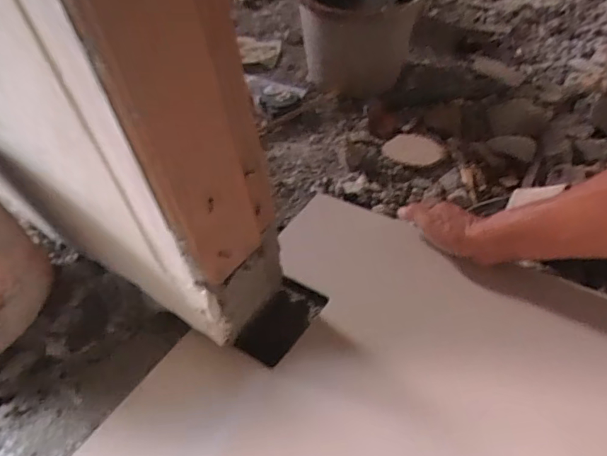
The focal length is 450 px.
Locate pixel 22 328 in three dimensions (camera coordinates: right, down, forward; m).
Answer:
(-0.324, 0.116, 0.522)

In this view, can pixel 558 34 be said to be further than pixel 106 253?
Yes

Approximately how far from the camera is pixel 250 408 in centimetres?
45.9

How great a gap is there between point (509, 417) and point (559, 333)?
0.099 m

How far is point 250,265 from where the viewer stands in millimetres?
452

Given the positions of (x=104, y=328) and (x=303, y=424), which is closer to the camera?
(x=303, y=424)

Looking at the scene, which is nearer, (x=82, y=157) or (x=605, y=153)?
(x=82, y=157)

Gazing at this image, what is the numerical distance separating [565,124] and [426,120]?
231 millimetres

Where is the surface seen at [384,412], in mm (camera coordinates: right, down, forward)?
(83, 189, 465)

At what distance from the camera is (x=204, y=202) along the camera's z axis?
0.360 meters

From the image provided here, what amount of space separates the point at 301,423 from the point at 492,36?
0.944 meters

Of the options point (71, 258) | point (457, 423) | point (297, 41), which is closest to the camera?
point (457, 423)

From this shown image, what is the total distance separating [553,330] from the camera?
46.4 cm

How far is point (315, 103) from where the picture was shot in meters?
0.889

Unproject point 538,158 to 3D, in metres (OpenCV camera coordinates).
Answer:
(0.385, -0.113, 0.743)

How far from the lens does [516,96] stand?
862mm

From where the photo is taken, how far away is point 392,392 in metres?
0.468

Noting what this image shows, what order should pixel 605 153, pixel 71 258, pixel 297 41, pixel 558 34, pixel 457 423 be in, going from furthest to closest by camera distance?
pixel 297 41 → pixel 558 34 → pixel 605 153 → pixel 71 258 → pixel 457 423

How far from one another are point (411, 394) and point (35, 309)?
44.0 cm

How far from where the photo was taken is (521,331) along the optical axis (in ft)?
1.545

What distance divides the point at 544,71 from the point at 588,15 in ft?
0.907

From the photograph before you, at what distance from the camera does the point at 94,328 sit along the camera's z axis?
0.577 meters

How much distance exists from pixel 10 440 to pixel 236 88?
42.8 centimetres
